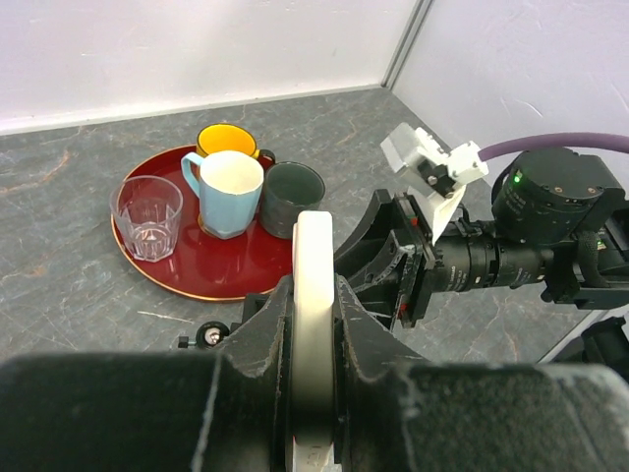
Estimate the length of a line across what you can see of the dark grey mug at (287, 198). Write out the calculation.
Real span ≈ 11.7 cm
Edge pixels: (270, 233), (304, 165)
Apparent span = sqrt((304 - 270)^2 + (233 - 165)^2) = 76 px
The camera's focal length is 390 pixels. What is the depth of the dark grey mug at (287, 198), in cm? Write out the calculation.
Distance from the camera = focal length * real span / apparent span = 390 * 11.7 / 76 = 60.0 cm
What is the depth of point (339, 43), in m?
0.865
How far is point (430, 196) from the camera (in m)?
0.265
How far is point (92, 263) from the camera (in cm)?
49.7
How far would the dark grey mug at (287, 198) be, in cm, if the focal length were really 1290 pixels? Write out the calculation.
Distance from the camera = focal length * real span / apparent span = 1290 * 11.7 / 76 = 198.6 cm
